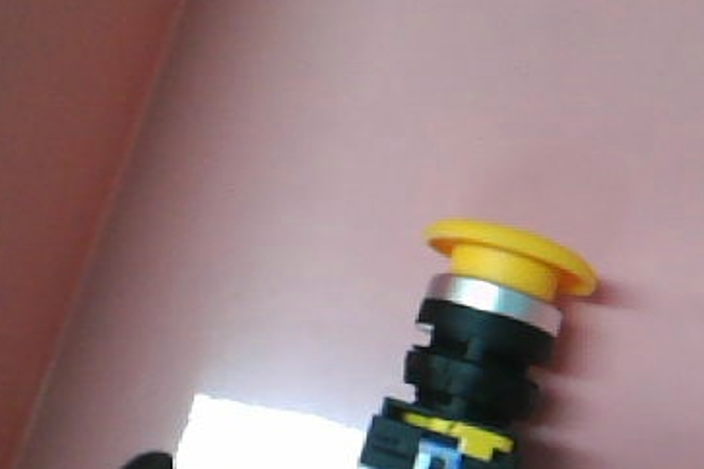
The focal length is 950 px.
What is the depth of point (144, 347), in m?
0.229
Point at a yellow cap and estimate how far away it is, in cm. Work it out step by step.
Position in the image: (516, 258)
Opposite edges: (428, 234), (595, 283)
Apparent span = √((595 - 428)² + (283 - 234)²) = 174 px
Physical span ≈ 3.8 cm
Distance from the camera = focal length · physical span / apparent span = 950 · 3.8 / 174 = 20.7 cm
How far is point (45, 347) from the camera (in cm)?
22.6
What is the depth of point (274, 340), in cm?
22.8
